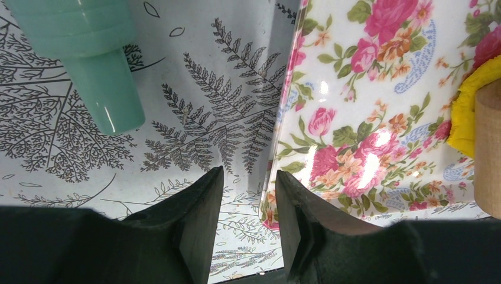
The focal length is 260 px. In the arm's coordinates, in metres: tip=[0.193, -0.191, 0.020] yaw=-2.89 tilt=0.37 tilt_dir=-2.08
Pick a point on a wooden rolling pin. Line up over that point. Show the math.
Wooden rolling pin: pixel (487, 97)
Spot straight below the gripper: (243, 163)
Gap right in the picture ≈ 0.144 m
Gap up in the picture ≈ 0.038 m
Picture right, in the arm's axes = (cos(yaw), sin(yaw)) = (cos(-2.89), sin(-2.89)) = (-0.969, -0.249)
Picture up, in the arm's axes = (-sin(yaw), cos(yaw)) = (0.249, -0.969)
Move = gap right × picture right + gap up × picture up = 0.144 × (-0.969, -0.249) + 0.038 × (0.249, -0.969) = (-0.130, -0.073) m
Goal = tip + move = (0.193, -0.191) + (-0.130, -0.073) = (0.063, -0.264) m
Length of the move = √((-0.130)² + (-0.073)²) = 0.149 m
Already lined up (within 0.02 m)? 0.149 ≥ 0.02, so no
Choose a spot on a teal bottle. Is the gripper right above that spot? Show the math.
Teal bottle: pixel (78, 31)
Spot straight below the gripper: (243, 163)
Gap right in the picture ≈ -0.055 m
Gap up in the picture ≈ 0.086 m
Picture right, in the arm's axes = (cos(yaw), sin(yaw)) = (cos(-2.89), sin(-2.89)) = (-0.969, -0.249)
Picture up, in the arm's axes = (-sin(yaw), cos(yaw)) = (0.249, -0.969)
Move = gap right × picture right + gap up × picture up = -0.055 × (-0.969, -0.249) + 0.086 × (0.249, -0.969) = (0.075, -0.070) m
Goal = tip + move = (0.193, -0.191) + (0.075, -0.070) = (0.268, -0.261) m
Length of the move = √(0.075² + (-0.070)²) = 0.103 m
Lined up (within 0.02 m)? 0.103 ≥ 0.02, so no
